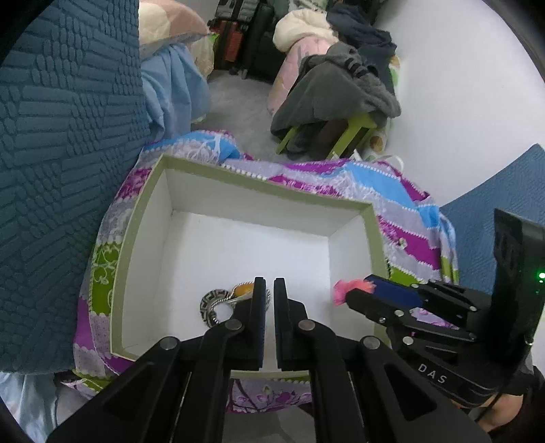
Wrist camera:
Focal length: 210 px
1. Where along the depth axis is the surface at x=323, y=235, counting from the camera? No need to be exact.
~314 millimetres.
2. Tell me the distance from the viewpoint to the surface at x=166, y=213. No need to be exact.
~233 millimetres.
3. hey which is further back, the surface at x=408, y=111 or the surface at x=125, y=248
The surface at x=408, y=111.
